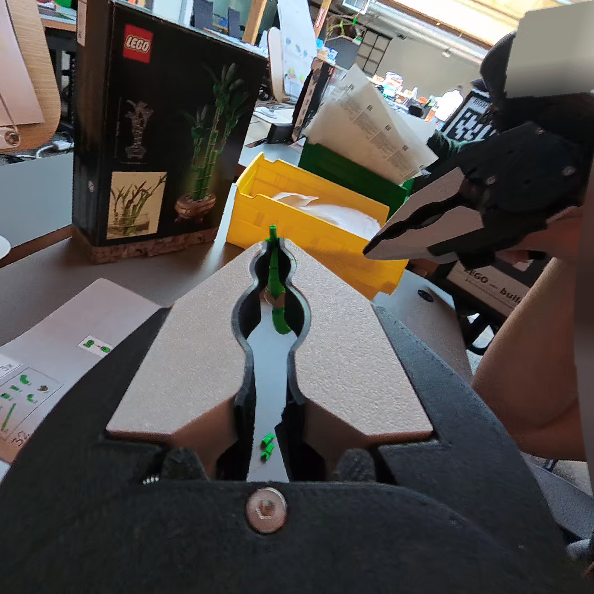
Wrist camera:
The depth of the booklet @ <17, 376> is 25.8 centimeters.
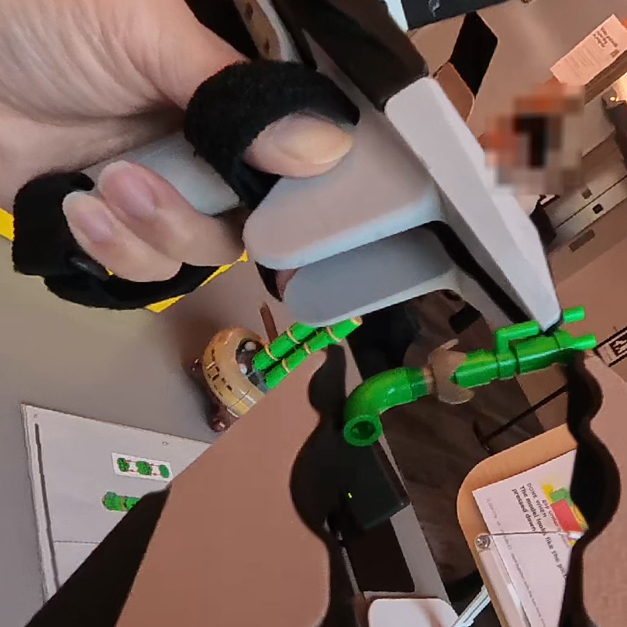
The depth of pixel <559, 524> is 47.1 centimeters.
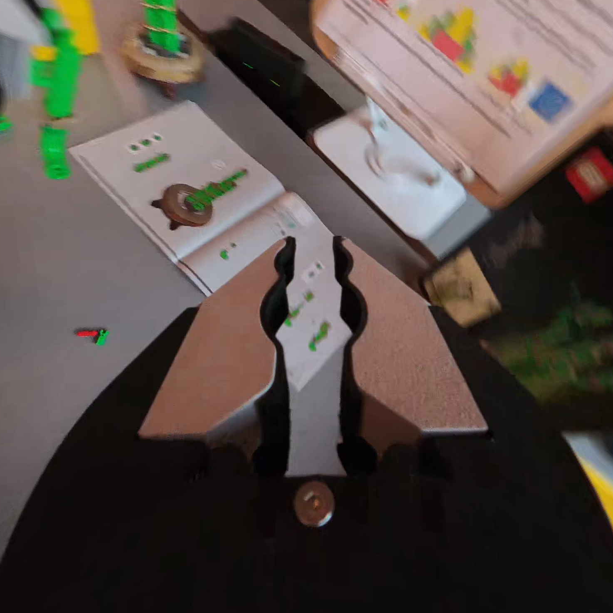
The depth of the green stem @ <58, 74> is 11.5 centimeters.
